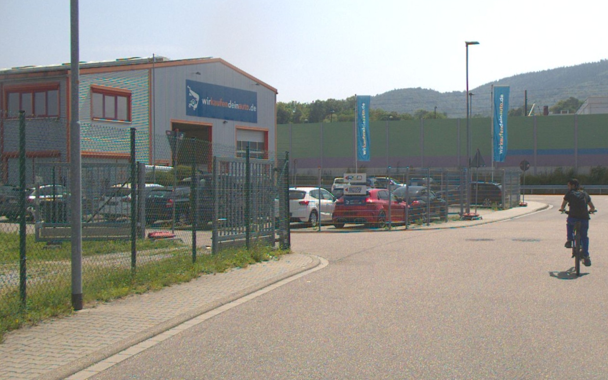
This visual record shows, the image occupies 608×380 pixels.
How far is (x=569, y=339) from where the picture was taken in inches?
302

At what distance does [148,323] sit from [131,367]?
5.39ft

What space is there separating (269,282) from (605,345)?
549 centimetres

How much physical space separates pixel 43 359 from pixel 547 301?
6286 millimetres

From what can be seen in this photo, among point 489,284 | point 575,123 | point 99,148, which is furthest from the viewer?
point 575,123

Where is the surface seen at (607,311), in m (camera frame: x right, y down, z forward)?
(3.71, 1.42, 9.28)

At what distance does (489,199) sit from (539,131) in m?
30.5

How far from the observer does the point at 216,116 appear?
166ft

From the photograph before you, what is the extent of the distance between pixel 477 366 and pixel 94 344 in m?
3.42

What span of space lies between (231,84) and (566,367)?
4662 centimetres

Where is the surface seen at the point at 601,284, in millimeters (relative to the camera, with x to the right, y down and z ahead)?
(4643, 1401, 11819)

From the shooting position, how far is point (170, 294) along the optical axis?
1006 cm

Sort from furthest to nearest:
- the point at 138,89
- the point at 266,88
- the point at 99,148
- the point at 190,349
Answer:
the point at 266,88
the point at 138,89
the point at 99,148
the point at 190,349

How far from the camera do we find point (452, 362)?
6.58 meters

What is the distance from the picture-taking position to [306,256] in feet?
52.3

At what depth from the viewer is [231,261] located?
540 inches

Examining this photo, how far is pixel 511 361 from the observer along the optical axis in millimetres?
6593

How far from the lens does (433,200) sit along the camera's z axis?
99.8ft

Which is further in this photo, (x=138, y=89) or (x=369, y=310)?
(x=138, y=89)

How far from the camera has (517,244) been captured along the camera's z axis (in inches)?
748

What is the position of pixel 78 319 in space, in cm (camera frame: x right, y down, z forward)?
(-235, 129, 837)

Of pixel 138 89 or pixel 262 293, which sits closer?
pixel 262 293

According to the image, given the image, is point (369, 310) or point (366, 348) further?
point (369, 310)
